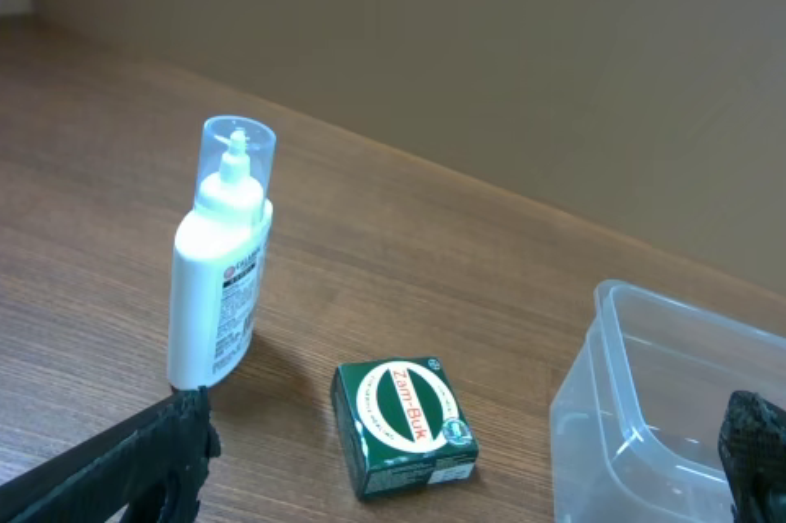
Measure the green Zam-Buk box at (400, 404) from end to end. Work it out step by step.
Actual span: about 6.6 cm
Edges: (392, 360), (417, 486)
Apparent span = sqrt((417 - 392)^2 + (486 - 360)^2) = 128 px
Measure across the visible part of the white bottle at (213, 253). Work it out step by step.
Actual span: about 4.2 cm
Edges: (175, 247), (264, 261)
Apparent span = sqrt((264 - 175)^2 + (261 - 247)^2) = 90 px
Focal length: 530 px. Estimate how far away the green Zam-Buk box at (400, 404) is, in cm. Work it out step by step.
Depth = focal length * actual span / apparent span = 530 * 6.6 / 128 = 27.3 cm
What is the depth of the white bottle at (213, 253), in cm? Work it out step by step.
Depth = focal length * actual span / apparent span = 530 * 4.2 / 90 = 24.7 cm
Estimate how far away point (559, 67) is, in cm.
56.1
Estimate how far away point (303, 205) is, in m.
0.46
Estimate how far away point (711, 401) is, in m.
0.34
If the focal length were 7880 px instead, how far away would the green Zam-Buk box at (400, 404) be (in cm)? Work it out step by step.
Depth = focal length * actual span / apparent span = 7880 * 6.6 / 128 = 406.3 cm
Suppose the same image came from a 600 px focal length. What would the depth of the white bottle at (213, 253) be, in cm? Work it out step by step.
Depth = focal length * actual span / apparent span = 600 * 4.2 / 90 = 28.0 cm
